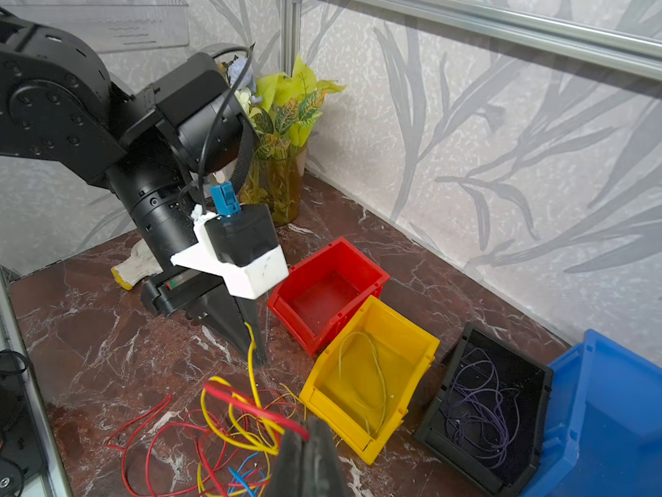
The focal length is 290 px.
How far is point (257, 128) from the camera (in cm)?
54.0
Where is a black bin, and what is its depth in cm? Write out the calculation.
Position in the image: (502, 478)
Edge pixels: (459, 471), (525, 355)
Size in the image = sqrt((525 - 459)^2 + (471 - 355)^2) = 133 px
Real size: about 18.1 cm
Distance from the camera = focal length * real size / size in the image = 290 * 18.1 / 133 = 39.5 cm
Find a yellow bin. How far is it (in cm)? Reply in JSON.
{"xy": [371, 366], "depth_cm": 48.0}
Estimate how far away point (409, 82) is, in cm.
58.2
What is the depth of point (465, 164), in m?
0.573
